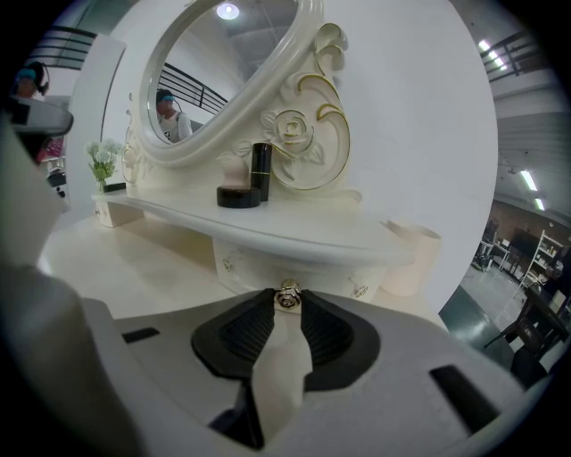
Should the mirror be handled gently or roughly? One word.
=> Gently
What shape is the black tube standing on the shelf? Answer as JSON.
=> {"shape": "cylinder"}
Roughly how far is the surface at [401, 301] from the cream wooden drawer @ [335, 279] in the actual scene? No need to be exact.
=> 11 centimetres
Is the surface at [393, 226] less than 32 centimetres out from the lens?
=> yes
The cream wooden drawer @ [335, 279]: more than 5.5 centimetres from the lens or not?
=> yes
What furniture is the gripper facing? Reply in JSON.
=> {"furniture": "white dressing table"}
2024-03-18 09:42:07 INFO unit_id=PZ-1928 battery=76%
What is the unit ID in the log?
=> PZ-1928
